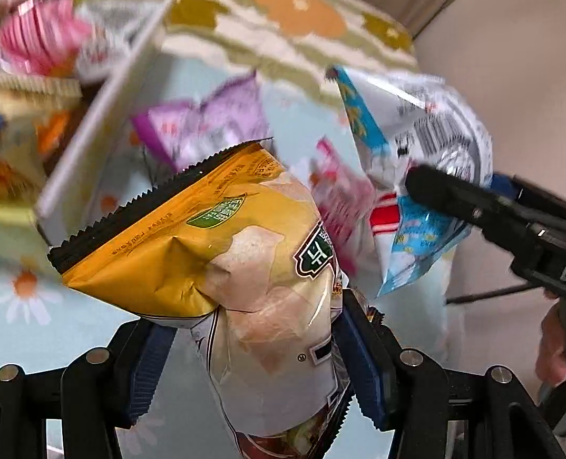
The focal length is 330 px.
Which of these two is further from the camera: the yellow chip bag located at (235, 249), the purple bag located at (204, 128)?
Between the yellow chip bag located at (235, 249) and the purple bag located at (204, 128), the more distant from the lens is the purple bag.
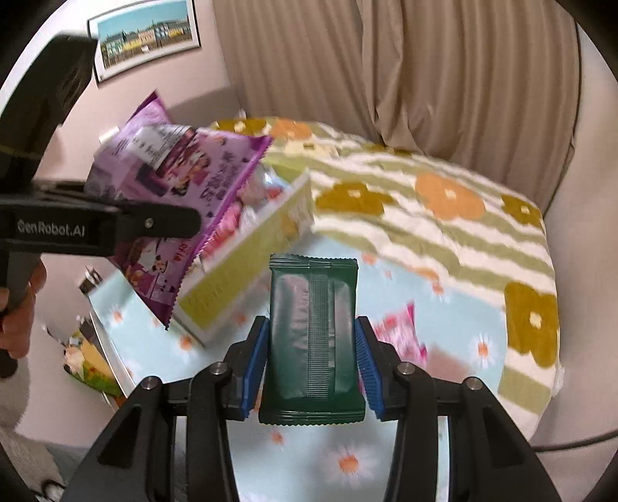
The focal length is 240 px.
Which of these two is further from the camera: the daisy-print table located at (386, 455), the dark green packet located at (313, 340)?
Between the daisy-print table located at (386, 455) and the dark green packet located at (313, 340), the more distant from the lens is the daisy-print table.
